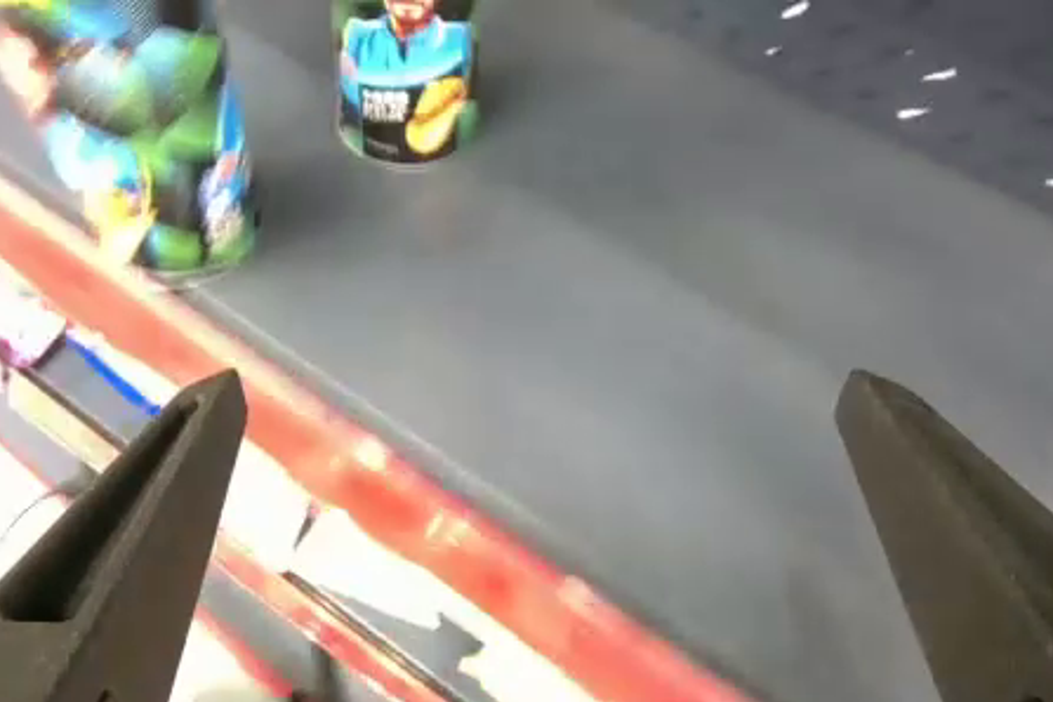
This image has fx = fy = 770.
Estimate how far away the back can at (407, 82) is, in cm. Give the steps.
Physical span ~ 5.9 cm
Opposite edges: (337, 84), (471, 81)
Span in the image = sqrt((471 - 337)**2 + (84 - 81)**2) = 134 px
Distance from the camera = focal length * physical span / span in the image = 770 * 5.9 / 134 = 33.9 cm
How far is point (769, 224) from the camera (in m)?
0.369
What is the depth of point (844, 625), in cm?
26.6
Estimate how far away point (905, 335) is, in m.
0.342
